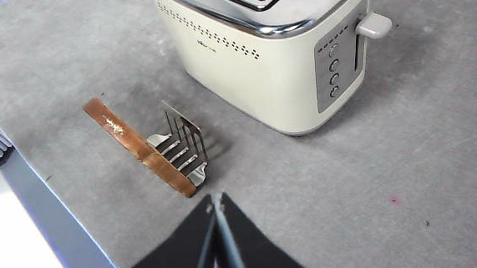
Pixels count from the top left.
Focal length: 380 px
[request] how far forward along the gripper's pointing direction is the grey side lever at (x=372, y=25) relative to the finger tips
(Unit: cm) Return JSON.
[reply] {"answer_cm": 27.6}
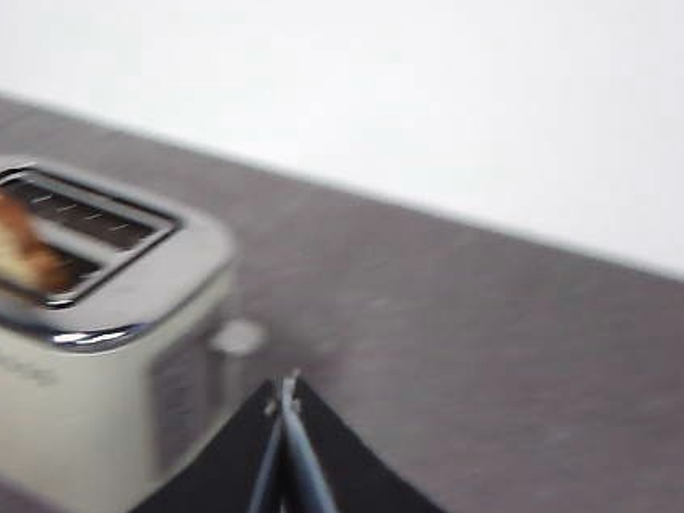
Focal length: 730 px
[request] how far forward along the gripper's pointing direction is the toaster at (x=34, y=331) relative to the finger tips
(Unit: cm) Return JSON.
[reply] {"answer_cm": 26.3}
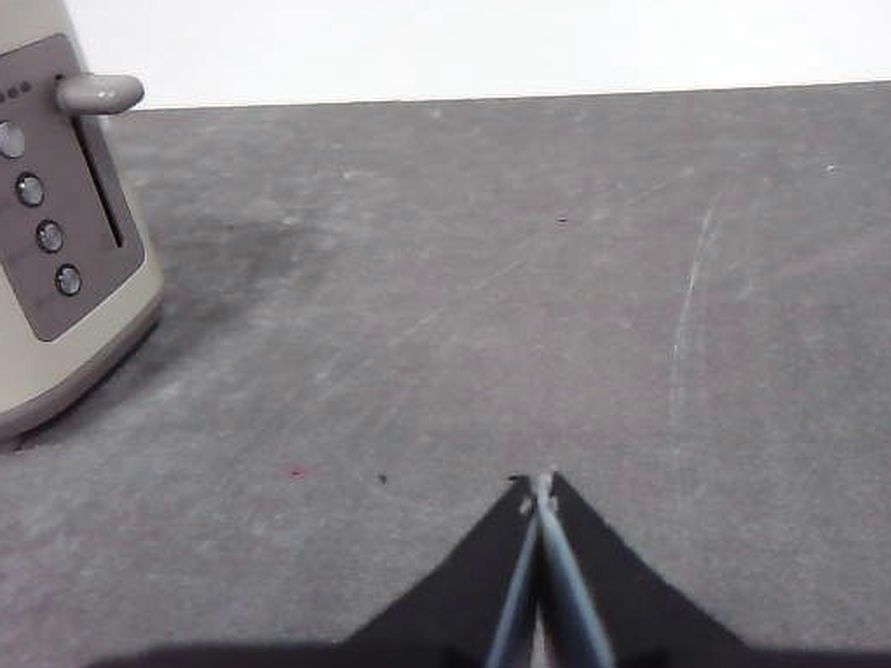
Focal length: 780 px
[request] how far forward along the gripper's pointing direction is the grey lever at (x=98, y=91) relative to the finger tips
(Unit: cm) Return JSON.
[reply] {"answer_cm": 24.0}
